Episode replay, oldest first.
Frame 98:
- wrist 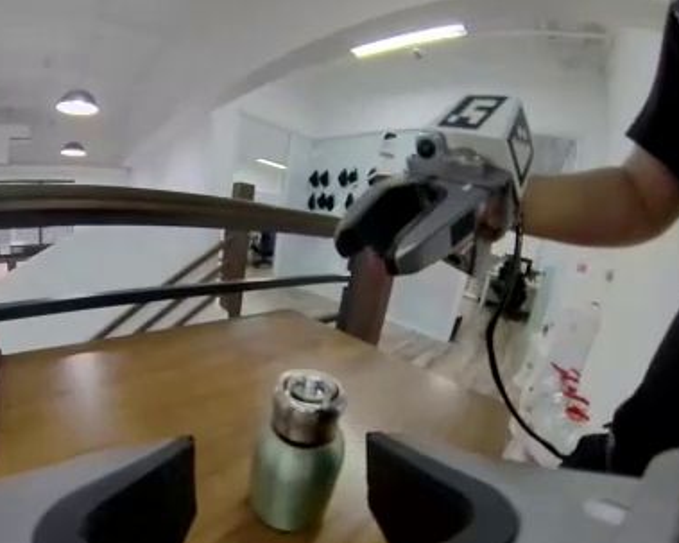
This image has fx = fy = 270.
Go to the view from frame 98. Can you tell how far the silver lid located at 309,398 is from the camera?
Roughly 15.9 centimeters
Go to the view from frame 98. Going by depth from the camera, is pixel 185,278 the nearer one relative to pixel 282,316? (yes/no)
No
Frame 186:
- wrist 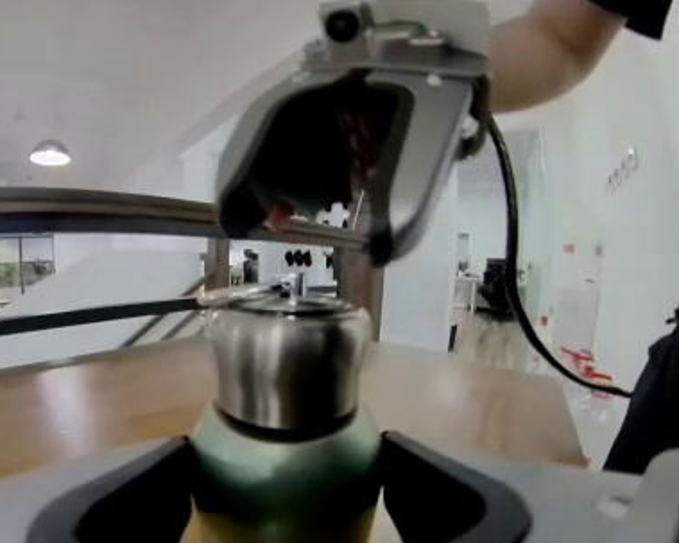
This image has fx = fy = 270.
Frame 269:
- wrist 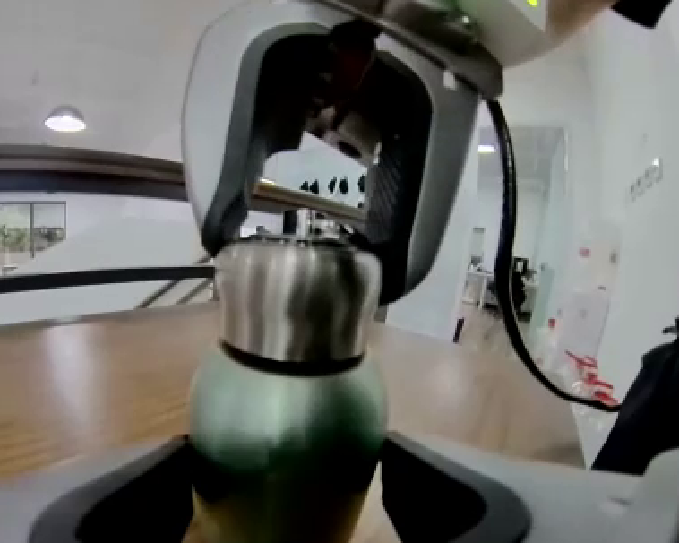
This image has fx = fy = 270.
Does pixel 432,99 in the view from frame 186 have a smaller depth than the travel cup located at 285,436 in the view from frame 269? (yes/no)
No
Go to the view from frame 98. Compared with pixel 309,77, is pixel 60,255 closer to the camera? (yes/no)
Yes
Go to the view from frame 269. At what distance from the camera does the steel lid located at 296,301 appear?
Roughly 8.0 centimeters
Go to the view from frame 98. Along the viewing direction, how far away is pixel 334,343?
Roughly 57.9 centimeters
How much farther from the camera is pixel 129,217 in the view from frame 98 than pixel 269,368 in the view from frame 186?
35.9 centimeters
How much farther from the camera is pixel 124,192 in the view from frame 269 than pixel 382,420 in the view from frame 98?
5.8 centimeters
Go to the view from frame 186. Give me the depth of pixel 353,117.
Roughly 14.7 centimeters
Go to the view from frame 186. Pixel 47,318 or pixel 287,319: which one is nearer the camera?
Pixel 287,319
